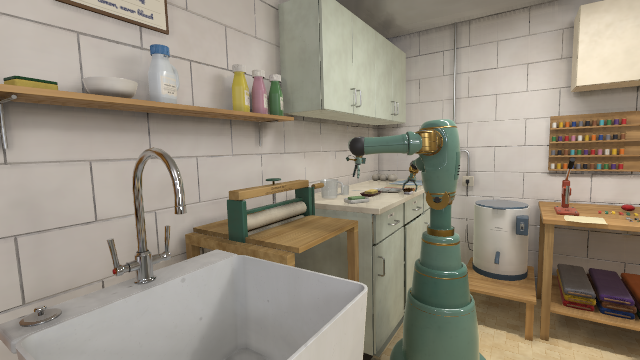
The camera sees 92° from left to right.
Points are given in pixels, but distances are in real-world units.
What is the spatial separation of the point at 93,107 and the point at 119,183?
0.27 meters

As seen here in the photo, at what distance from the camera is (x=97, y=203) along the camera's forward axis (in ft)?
3.47

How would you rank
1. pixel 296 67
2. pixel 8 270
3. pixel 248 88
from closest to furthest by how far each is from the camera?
pixel 8 270
pixel 248 88
pixel 296 67

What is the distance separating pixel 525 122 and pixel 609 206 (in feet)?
2.58

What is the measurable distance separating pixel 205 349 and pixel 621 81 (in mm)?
2612

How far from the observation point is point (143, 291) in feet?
2.56

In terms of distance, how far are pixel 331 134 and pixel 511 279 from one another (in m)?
1.62

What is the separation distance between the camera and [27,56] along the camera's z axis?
89.8 centimetres

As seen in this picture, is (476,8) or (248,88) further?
(476,8)

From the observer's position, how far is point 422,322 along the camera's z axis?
1.39 metres

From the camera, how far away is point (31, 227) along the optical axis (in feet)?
3.01

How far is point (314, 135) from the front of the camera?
7.016 feet

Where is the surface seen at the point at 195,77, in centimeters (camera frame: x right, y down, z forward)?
(-54.6, -44.9, 135.5)

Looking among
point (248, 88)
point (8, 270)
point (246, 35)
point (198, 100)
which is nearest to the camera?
point (8, 270)

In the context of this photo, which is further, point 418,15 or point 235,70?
point 418,15

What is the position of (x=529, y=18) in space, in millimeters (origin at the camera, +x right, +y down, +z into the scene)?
(1566, -1208, 2312)

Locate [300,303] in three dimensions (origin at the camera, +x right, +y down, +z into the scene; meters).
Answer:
(-0.057, 0.359, 0.899)

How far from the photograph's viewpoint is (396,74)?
2594 millimetres

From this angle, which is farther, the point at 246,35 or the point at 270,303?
the point at 246,35

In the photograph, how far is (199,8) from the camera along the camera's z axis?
136.2 centimetres

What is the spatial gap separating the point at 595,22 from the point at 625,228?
1263mm

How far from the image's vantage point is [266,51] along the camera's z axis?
1.72 m

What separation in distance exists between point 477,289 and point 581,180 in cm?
113.5
